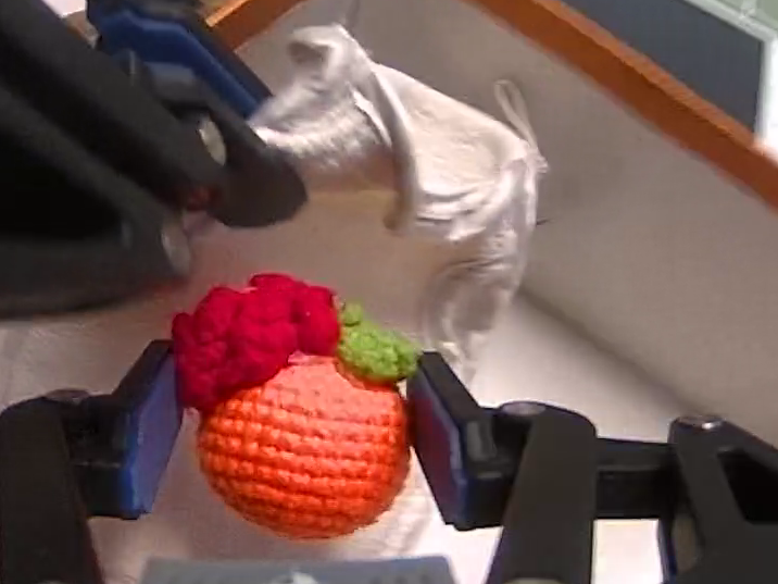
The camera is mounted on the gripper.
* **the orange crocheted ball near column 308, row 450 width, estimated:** 3.5 cm
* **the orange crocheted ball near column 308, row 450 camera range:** 12.7 cm
